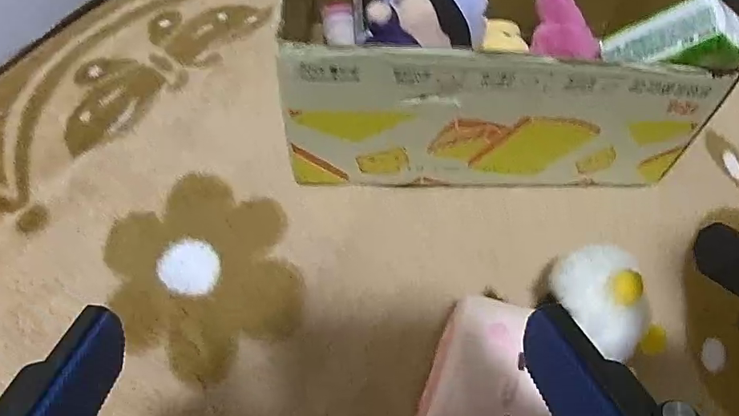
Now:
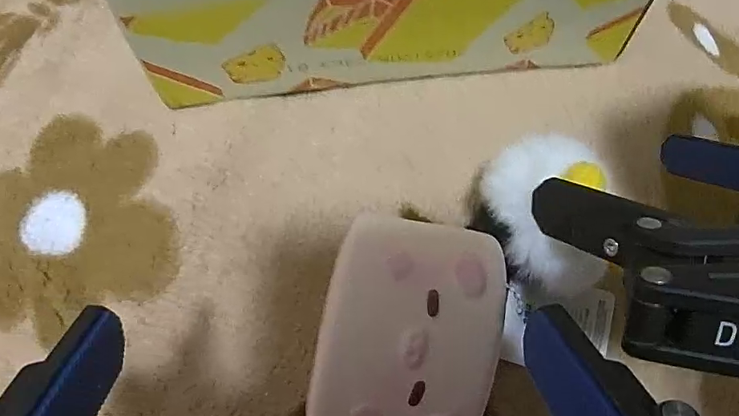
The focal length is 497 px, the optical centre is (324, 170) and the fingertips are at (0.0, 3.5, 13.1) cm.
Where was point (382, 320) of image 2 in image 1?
[486, 370]
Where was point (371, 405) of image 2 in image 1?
out of view
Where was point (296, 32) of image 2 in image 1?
[423, 143]
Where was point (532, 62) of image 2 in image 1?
[593, 181]
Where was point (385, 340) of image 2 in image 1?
[488, 382]
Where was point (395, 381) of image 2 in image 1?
[491, 414]
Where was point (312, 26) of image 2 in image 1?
[438, 141]
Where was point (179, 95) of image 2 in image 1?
[310, 174]
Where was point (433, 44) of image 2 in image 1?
[522, 162]
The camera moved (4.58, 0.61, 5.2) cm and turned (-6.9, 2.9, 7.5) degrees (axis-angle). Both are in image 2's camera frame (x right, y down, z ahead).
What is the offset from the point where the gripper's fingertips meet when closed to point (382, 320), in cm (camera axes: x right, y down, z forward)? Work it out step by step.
Same point in image 1: (486, 370)
Lens distortion: too large to triangulate
Depth: about 13.1 cm
Right of the camera: about 1.6 cm
Down from the camera: about 4.1 cm
From the fingertips = (right, down, depth) - fingertips = (1.6, 4.1, 13.1) - (0.0, 3.5, 13.1) = (1.6, 0.6, 0.0) cm
Is that point where the fingertips would close? yes
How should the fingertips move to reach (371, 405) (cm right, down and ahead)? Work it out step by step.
Same point in image 1: out of view, so can't triangulate
Depth: about 12.6 cm
Right of the camera: about 1.3 cm
Down from the camera: about 6.5 cm
From the fingertips = (right, down, depth) - fingertips = (1.3, 6.5, 12.6) - (0.0, 3.5, 13.1) = (1.3, 3.0, -0.5) cm
Is that point where the fingertips would close? no
